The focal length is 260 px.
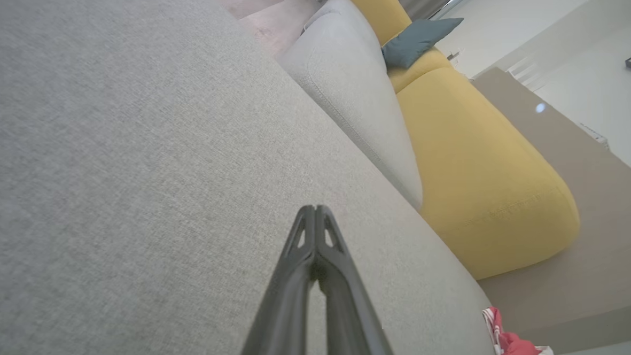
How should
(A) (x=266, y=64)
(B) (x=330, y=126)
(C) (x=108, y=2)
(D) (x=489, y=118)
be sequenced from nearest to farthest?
(C) (x=108, y=2) < (A) (x=266, y=64) < (B) (x=330, y=126) < (D) (x=489, y=118)

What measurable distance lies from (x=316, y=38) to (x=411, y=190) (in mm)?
566

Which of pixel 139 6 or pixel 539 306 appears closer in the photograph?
pixel 139 6

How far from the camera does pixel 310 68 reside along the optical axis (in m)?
0.625

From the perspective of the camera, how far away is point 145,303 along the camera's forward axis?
0.126 metres

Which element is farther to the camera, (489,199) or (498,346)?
(489,199)

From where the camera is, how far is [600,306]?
2.071 feet

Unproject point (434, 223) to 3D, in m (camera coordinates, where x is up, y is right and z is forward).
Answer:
(-0.143, 0.366, 0.796)

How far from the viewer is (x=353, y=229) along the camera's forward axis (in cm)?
29.1

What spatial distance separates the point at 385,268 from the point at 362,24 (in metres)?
2.058

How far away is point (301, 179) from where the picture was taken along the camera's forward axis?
0.880 ft

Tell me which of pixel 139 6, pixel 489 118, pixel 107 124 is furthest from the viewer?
pixel 489 118

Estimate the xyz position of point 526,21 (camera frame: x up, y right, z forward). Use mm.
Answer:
(1037, 1401, 1716)

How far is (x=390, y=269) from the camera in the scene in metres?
0.309

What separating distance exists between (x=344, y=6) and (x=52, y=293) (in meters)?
2.115

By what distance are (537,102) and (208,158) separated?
158.9cm

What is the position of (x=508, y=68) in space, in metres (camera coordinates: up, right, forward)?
(0.692, 1.222, 1.648)

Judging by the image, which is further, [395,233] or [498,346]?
[498,346]

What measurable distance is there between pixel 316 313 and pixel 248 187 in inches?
4.38

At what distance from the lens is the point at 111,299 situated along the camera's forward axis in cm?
11.8

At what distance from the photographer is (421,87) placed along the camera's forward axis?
1.462m

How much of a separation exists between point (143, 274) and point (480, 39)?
2563 millimetres

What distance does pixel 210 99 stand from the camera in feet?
0.763
